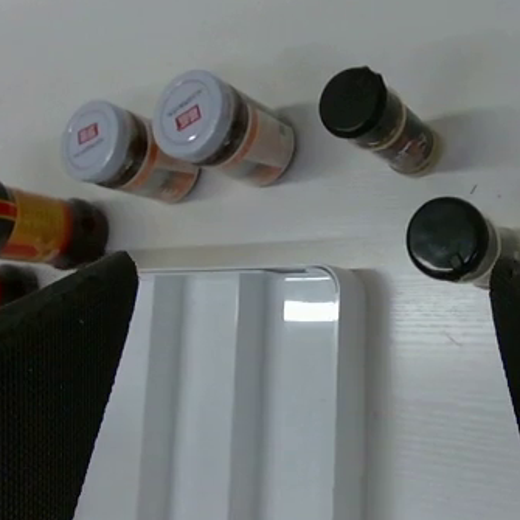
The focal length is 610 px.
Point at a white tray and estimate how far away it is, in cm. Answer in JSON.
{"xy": [225, 461], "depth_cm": 43.8}
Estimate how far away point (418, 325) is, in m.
0.397
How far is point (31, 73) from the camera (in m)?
0.651
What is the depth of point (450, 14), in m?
0.434
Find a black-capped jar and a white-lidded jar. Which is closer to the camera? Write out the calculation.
Black-capped jar: pixel (360, 109), depth ≈ 33.0 cm
White-lidded jar: pixel (112, 151), depth ≈ 42.9 cm
Compare the depths: 33.0 < 42.9
Closer: black-capped jar
